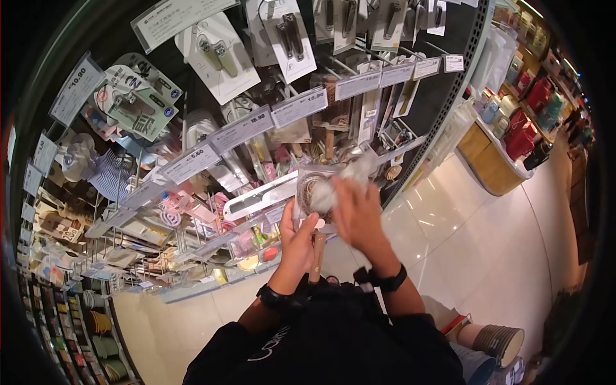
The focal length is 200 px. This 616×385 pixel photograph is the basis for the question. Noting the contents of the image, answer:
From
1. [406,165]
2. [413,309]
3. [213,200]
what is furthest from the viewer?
[406,165]

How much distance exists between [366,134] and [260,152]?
0.304 meters

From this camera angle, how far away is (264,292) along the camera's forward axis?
1.089 ft

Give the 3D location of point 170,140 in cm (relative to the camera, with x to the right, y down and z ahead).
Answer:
(-31.1, -12.3, 39.2)

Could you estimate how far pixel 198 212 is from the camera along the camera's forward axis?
0.476m

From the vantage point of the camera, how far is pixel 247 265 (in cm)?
126.2

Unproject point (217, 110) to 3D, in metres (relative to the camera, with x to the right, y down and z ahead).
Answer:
(-0.194, -0.192, 0.412)

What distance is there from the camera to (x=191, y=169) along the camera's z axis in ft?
0.915

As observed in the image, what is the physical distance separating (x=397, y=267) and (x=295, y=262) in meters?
0.191

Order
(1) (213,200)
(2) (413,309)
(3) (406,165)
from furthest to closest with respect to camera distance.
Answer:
(3) (406,165), (1) (213,200), (2) (413,309)

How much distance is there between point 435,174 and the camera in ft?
7.453

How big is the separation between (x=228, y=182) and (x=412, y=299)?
1.770ft

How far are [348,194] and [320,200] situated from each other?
45mm

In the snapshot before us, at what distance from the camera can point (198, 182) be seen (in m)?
0.533

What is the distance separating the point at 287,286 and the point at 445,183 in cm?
283.8

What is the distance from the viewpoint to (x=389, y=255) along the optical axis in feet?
1.044

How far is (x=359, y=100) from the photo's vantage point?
42.6 centimetres

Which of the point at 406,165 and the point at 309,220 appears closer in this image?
the point at 309,220

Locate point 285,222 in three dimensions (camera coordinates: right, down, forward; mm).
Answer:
(-24, 56, 358)

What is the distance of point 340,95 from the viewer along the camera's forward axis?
287 mm

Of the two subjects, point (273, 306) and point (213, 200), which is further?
point (213, 200)

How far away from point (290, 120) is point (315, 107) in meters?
0.045
